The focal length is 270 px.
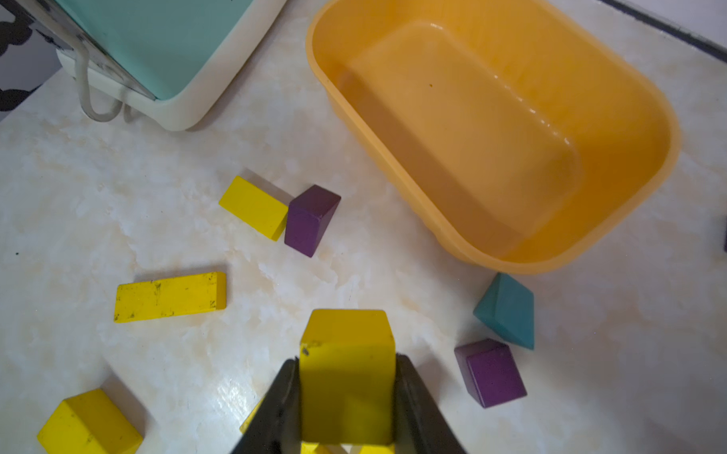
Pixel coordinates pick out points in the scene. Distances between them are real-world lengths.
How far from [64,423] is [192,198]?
0.178 meters

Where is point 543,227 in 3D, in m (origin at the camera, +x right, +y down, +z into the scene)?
(0.140, 0.000, 0.220)

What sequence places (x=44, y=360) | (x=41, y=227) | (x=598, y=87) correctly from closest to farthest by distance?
(x=598, y=87) → (x=44, y=360) → (x=41, y=227)

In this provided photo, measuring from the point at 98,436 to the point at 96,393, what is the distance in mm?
39

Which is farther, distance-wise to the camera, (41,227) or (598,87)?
(41,227)

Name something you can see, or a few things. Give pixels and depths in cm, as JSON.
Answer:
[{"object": "yellow block", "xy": [348, 330], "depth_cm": 9.3}]

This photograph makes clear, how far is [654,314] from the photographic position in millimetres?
214

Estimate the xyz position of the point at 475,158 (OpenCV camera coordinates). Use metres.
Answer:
(0.098, -0.056, 0.242)

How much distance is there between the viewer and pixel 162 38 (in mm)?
198

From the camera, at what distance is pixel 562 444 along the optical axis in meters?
0.197

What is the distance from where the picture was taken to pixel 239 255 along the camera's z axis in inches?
9.24

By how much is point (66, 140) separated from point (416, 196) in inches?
14.82

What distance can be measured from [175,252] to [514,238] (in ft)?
0.969

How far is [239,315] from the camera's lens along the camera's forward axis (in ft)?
0.732

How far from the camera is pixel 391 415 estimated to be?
8.6 cm

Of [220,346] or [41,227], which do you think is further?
[41,227]

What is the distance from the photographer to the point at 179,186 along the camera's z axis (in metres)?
0.253

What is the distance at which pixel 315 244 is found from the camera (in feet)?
0.734
